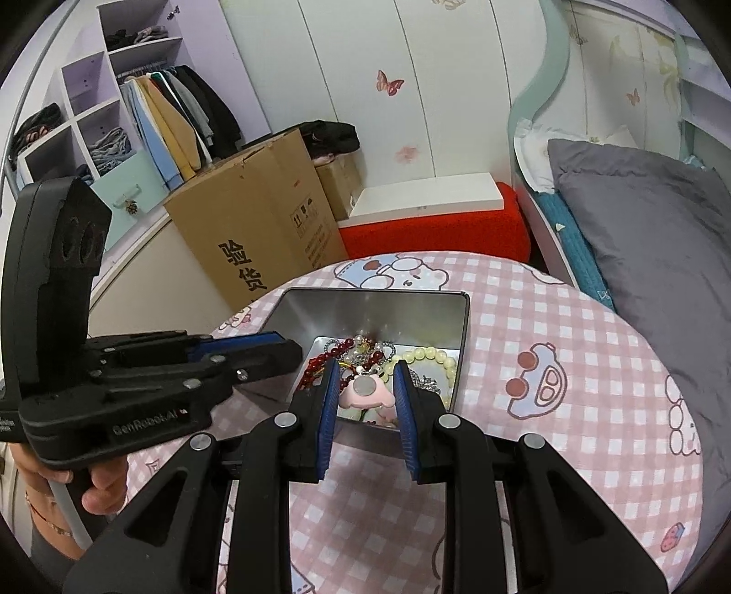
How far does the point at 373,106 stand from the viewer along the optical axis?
1.04m

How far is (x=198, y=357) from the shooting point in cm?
13.0

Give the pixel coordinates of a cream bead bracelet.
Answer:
(430,354)

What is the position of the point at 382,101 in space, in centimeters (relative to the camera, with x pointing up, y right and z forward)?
(85.4, 7.9, 101.4)

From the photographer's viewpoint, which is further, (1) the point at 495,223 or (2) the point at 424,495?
(1) the point at 495,223

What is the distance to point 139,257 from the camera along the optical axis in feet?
2.31

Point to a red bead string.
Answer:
[320,361]

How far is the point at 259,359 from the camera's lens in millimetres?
126

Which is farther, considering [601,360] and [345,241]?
[345,241]

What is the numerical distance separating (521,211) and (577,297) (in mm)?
1026

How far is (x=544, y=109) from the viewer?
0.83m

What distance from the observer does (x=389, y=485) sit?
0.15 m

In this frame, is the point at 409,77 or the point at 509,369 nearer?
the point at 509,369

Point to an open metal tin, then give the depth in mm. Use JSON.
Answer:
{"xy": [379, 311], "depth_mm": 207}

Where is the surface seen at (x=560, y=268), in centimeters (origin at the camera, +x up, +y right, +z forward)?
(8.6, 56.5, 67.1)

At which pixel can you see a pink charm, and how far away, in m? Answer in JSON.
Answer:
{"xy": [366, 389], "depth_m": 0.123}

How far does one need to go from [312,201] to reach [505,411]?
2.896ft

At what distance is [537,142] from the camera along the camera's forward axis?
2.866 feet

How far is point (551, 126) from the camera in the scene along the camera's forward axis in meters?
0.87

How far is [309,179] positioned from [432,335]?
2.749 feet

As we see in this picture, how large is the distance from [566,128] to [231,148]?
1.55 m
